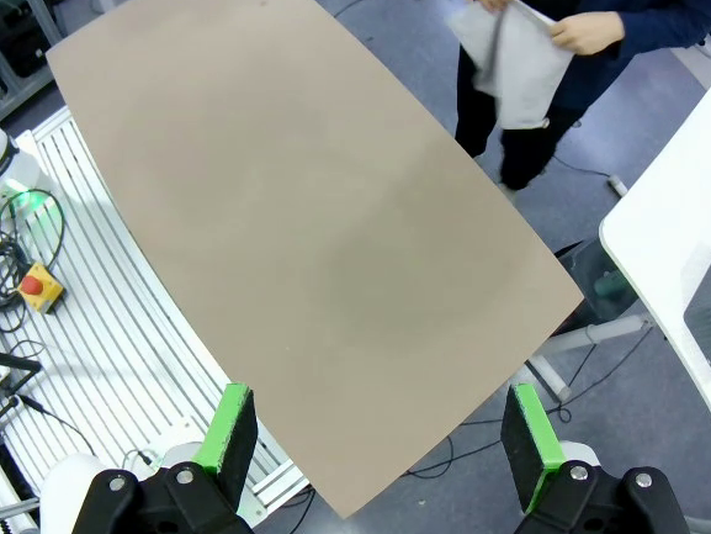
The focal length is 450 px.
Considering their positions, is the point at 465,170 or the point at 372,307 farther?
the point at 465,170

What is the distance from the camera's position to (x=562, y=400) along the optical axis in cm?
160.1

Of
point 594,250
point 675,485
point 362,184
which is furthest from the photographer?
point 675,485

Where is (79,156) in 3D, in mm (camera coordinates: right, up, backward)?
(-648, 263, -891)

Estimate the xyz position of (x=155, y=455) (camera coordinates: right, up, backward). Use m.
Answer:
(-0.379, -0.353, -0.736)

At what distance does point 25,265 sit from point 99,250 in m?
0.181

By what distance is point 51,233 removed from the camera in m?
0.837

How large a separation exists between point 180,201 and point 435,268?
464mm

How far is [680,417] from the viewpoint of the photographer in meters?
1.651

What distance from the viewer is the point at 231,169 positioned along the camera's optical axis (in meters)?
0.775

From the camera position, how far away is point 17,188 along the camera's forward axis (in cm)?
79.1

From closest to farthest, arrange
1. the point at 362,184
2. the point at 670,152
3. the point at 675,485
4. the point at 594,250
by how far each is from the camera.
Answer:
the point at 362,184 → the point at 670,152 → the point at 594,250 → the point at 675,485

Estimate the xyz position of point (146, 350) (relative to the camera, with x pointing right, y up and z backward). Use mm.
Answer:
(-409, -161, -799)

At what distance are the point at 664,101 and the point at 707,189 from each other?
6.080ft

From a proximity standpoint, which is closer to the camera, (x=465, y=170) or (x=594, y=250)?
(x=465, y=170)

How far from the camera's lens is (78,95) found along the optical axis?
0.785 meters

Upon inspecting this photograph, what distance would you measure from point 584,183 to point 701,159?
3.197 ft

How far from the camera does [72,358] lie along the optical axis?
775 millimetres

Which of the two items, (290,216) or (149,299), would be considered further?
(149,299)

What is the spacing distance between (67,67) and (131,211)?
1.480ft

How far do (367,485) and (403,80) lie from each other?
1795 mm

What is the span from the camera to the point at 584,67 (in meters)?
0.906

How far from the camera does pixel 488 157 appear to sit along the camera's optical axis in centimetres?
189.3
